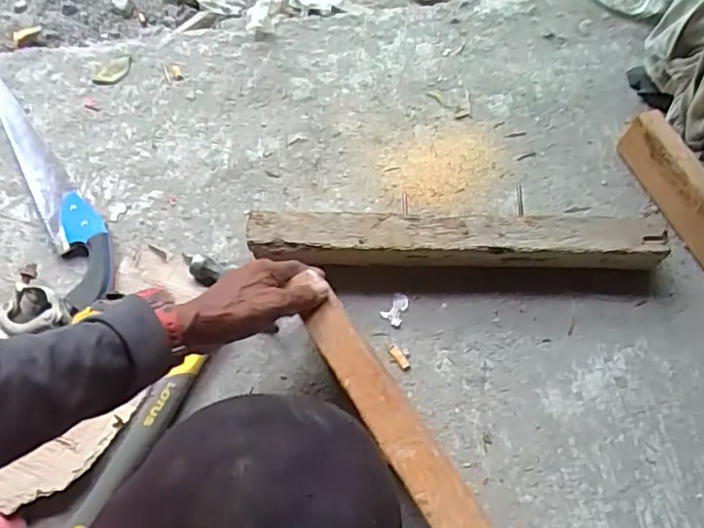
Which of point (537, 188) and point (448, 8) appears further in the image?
point (448, 8)

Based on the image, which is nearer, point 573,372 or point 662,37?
point 573,372

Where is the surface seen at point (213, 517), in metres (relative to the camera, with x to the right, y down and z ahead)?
(-0.051, 0.093, 0.213)

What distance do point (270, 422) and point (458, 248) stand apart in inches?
18.15

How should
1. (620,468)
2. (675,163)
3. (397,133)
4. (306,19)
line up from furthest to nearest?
(306,19)
(397,133)
(675,163)
(620,468)

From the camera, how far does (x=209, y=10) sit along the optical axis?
937 millimetres

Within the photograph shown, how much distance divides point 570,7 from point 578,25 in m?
0.041

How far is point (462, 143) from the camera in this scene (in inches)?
30.82

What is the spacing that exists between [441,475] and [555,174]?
454 millimetres

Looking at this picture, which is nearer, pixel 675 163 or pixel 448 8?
pixel 675 163

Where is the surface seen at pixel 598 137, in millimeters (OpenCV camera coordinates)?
(337, -174, 793)

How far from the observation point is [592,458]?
24.22 inches

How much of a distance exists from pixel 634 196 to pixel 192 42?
658 millimetres

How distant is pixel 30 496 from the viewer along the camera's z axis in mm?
586

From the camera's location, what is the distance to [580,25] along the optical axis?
88.6cm

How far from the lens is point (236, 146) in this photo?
0.784 metres

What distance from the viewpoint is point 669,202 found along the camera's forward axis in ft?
2.374

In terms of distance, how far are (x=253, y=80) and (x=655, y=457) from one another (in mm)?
695

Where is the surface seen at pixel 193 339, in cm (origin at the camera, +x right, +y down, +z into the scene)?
(-13.2, 6.2, 48.1)

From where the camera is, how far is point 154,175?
769 millimetres

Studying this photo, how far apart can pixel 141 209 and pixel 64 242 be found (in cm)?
10.0

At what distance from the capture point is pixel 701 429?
24.57 inches

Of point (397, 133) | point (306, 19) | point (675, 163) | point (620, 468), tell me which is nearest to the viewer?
point (620, 468)
